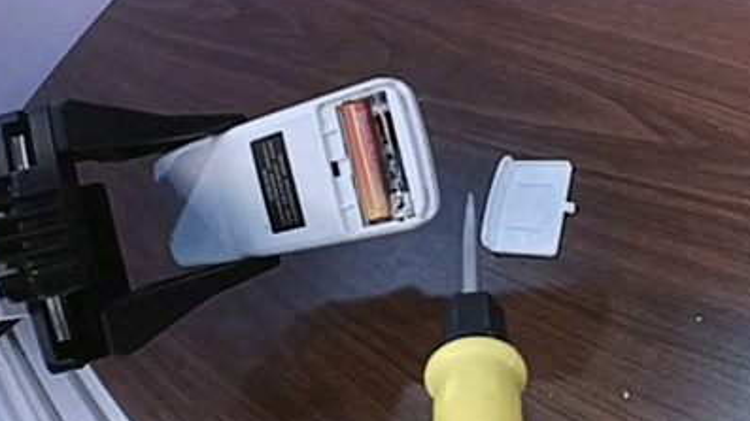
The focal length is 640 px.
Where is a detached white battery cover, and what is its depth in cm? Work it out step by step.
Location: (529, 189)
Edges: (485, 204), (572, 210)
Size in the image = sqrt((572 - 485)^2 + (210 - 204)^2) = 87 px
Physical size: about 4.1 cm
Distance from the camera = focal length * physical size / size in the image = 640 * 4.1 / 87 = 30.2 cm
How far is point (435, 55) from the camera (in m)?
0.386
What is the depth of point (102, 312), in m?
0.206
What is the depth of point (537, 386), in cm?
24.8
